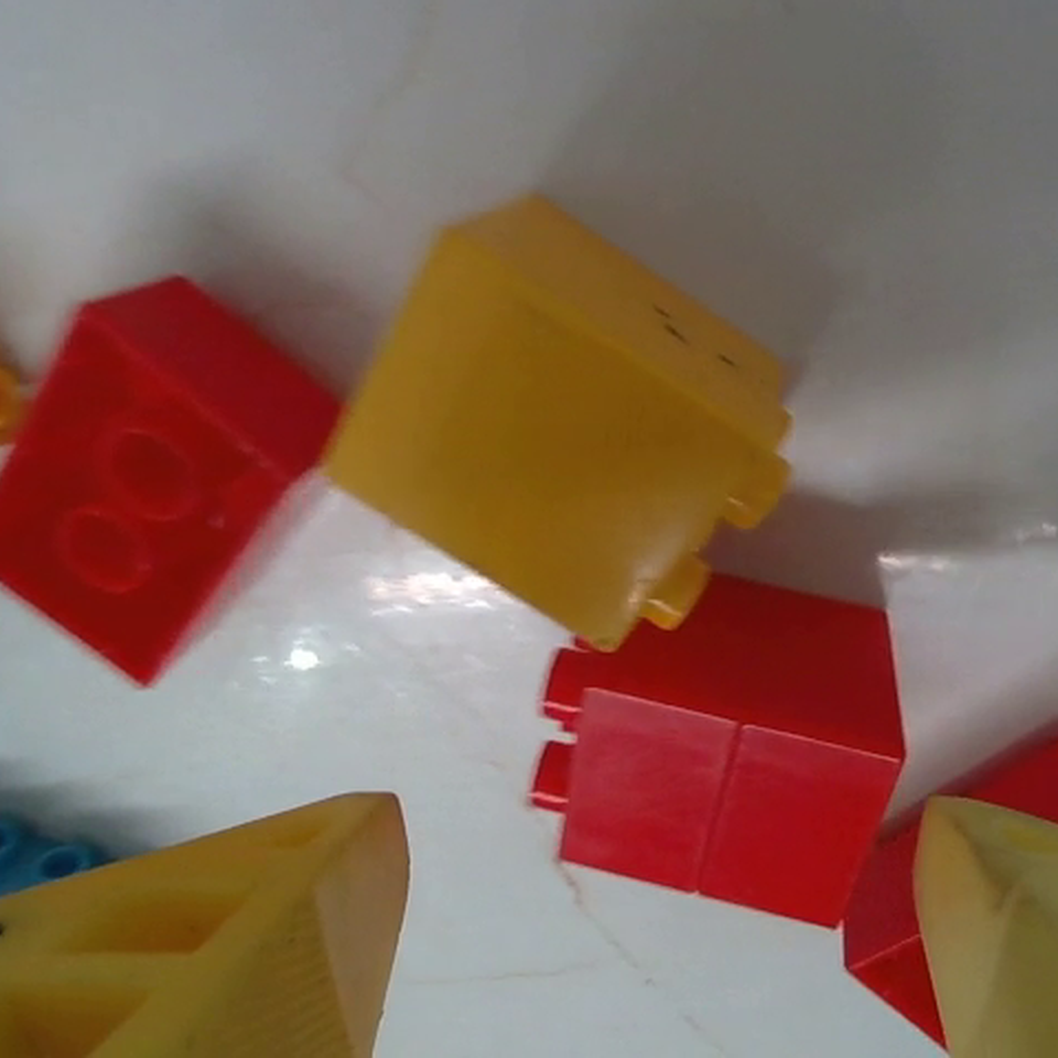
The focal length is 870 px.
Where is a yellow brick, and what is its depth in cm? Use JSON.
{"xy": [556, 474], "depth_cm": 9.0}
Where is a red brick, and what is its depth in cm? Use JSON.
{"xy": [721, 772], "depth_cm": 10.3}
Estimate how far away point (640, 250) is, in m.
0.109
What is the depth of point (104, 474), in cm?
11.1
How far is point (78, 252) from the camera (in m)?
0.122
